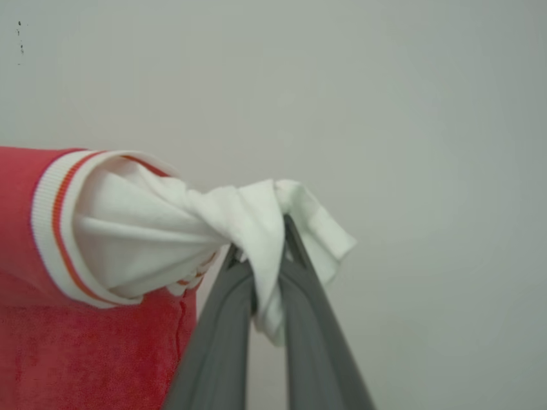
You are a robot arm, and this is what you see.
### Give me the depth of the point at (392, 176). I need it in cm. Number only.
33.8

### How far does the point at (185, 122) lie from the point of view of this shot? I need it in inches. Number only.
13.4

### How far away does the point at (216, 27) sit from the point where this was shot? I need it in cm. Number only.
31.5

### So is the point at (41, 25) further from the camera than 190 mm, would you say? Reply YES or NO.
YES

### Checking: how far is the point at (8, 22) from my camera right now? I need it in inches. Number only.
13.0

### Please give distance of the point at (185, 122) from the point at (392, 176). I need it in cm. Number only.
23.1

